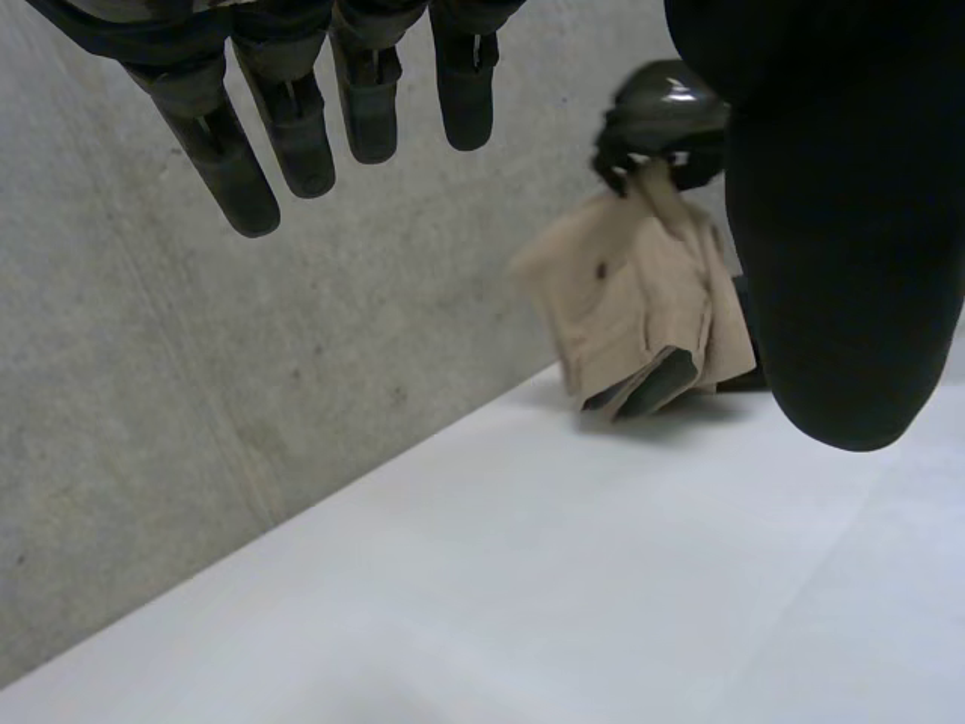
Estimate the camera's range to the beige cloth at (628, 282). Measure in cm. 54.2 cm
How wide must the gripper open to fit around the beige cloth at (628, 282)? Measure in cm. 16.9 cm
